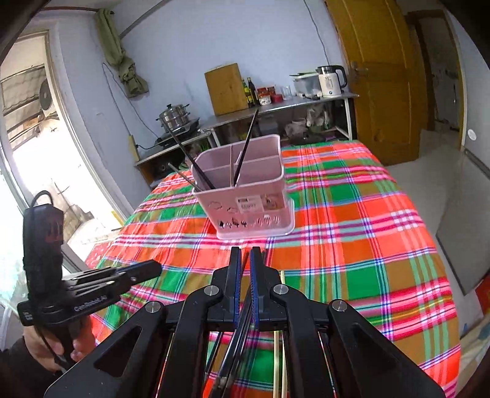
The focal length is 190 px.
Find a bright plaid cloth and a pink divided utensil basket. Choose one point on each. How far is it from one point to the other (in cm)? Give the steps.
Bright plaid cloth: at (359, 245), depth: about 23.7 cm
Pink divided utensil basket: at (257, 208), depth: about 29.0 cm
Offset across the image: about 16.1 cm
Depth offset = 29.0 - 23.7 = 5.3 cm
Distance = sqrt(offset across the image^2 + depth offset^2) = sqrt(16.1^2 + 5.3^2) = 16.9 cm
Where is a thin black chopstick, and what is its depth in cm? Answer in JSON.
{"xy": [235, 180], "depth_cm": 28.3}
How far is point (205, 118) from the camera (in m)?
1.632
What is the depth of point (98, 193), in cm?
121.3
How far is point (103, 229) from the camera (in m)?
2.122
